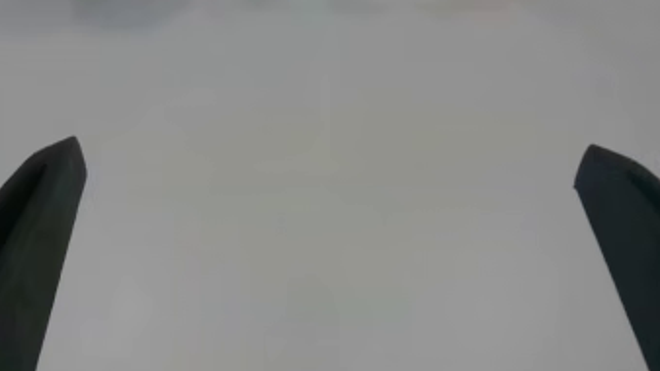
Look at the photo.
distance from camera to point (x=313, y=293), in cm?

27.7 cm.

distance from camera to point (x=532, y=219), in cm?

32.0 cm.

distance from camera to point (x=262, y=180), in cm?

32.8 cm.

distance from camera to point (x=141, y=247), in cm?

29.0 cm.

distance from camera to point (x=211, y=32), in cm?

43.3 cm.

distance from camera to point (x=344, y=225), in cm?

30.8 cm.

